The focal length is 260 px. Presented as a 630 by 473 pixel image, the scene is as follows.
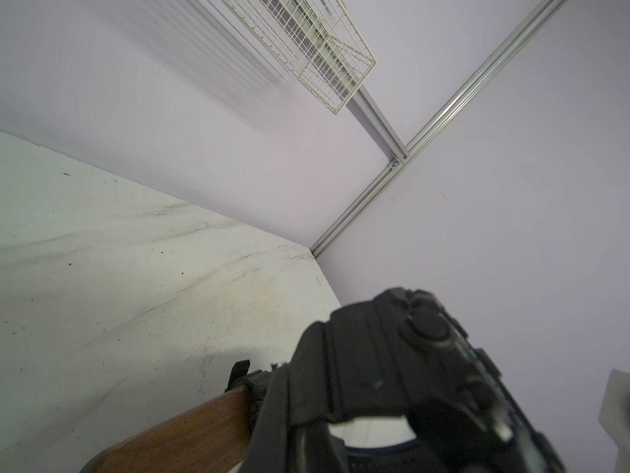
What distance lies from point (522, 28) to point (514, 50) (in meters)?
0.046

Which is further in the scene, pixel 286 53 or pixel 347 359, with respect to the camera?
pixel 286 53

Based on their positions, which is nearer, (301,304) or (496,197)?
(301,304)

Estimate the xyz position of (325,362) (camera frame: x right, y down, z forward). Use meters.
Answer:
(0.002, 0.032, 0.073)

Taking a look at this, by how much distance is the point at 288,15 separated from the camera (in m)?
0.411

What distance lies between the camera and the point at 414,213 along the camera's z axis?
0.767 m

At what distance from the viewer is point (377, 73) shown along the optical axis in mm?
582

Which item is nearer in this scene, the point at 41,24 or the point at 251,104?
the point at 41,24

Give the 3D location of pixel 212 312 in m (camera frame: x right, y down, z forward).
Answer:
(-0.158, 0.108, 0.395)

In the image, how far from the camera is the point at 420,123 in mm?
759

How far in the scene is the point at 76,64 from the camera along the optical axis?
1.120ft

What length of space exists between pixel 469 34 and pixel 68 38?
774mm

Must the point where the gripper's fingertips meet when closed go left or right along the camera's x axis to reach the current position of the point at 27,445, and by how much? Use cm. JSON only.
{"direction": "left", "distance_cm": 20.5}

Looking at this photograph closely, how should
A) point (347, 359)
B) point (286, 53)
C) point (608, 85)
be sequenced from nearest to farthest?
point (347, 359)
point (286, 53)
point (608, 85)

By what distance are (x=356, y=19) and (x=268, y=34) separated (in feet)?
0.569

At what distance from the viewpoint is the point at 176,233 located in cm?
44.9

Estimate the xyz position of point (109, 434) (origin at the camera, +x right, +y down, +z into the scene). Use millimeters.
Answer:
(-180, 162, 219)

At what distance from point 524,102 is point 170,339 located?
2.855 feet

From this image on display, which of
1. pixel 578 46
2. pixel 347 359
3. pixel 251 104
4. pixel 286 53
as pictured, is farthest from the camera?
pixel 578 46

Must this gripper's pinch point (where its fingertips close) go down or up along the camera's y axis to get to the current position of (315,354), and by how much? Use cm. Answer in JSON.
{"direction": "up", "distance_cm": 1.8}

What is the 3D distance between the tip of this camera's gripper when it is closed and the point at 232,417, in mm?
169

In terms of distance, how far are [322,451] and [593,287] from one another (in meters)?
0.709

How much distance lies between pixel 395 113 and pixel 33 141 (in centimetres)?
72.0

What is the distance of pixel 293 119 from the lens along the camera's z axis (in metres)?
0.563

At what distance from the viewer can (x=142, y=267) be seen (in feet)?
1.160

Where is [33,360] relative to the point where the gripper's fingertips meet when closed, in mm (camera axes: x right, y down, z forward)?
(-237, 51, 116)

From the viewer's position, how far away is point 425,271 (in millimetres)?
717
